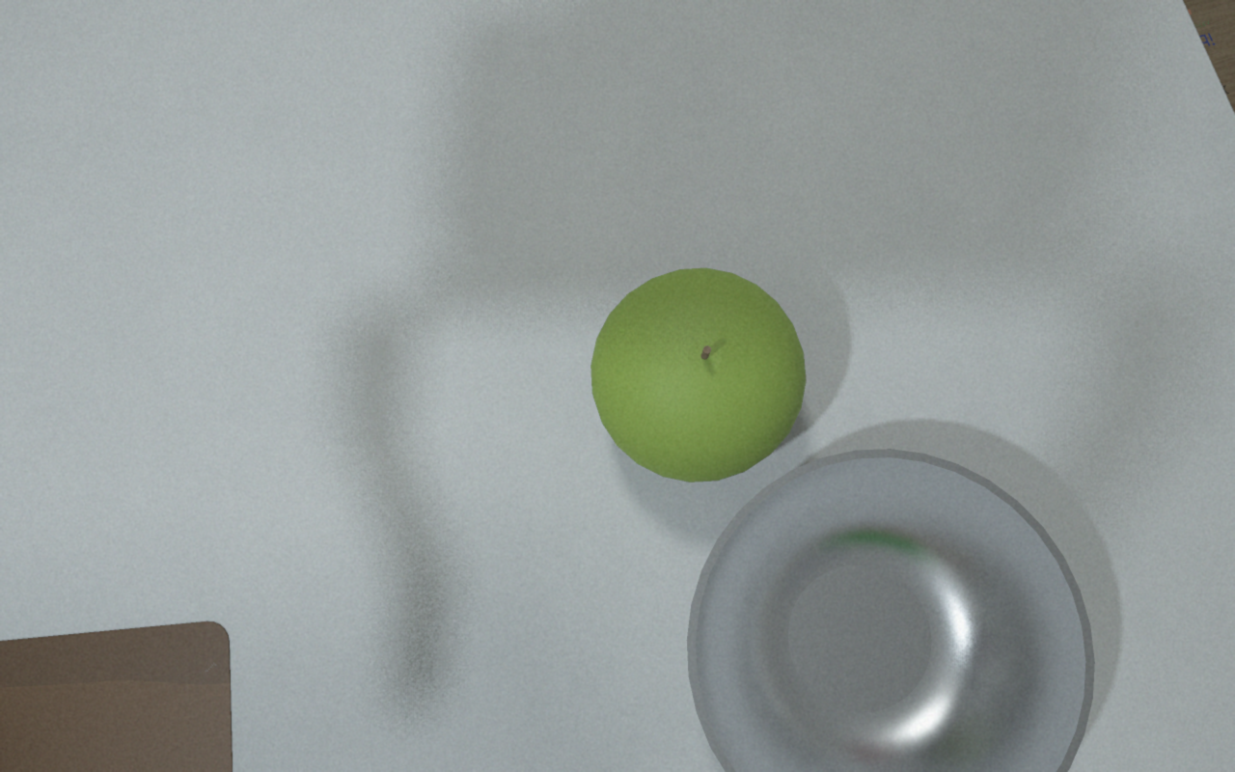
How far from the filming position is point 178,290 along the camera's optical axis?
1.245 ft

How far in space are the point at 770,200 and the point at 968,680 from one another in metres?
0.201

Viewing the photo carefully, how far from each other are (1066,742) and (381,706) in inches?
9.52

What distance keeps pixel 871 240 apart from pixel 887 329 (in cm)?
3.7

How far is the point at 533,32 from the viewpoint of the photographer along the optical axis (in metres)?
0.396

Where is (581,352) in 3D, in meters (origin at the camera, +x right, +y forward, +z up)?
(-0.015, 0.373, 0.013)

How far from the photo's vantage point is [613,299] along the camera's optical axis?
1.233 ft

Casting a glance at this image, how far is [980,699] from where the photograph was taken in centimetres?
33.6

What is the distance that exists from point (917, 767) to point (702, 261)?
207mm

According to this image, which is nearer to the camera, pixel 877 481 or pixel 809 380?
pixel 877 481

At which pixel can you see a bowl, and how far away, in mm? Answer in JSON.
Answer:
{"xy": [889, 626], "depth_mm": 349}

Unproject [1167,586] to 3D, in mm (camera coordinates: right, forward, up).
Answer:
(210, 354, -77)

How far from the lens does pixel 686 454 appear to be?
12.10 inches

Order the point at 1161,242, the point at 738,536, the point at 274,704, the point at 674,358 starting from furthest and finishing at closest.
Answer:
the point at 1161,242 > the point at 274,704 > the point at 738,536 > the point at 674,358

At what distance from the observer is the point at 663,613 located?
35.5cm

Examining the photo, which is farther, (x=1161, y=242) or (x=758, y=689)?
(x=1161, y=242)

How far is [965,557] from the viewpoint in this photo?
34.2cm

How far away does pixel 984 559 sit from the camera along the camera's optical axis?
1.107 feet
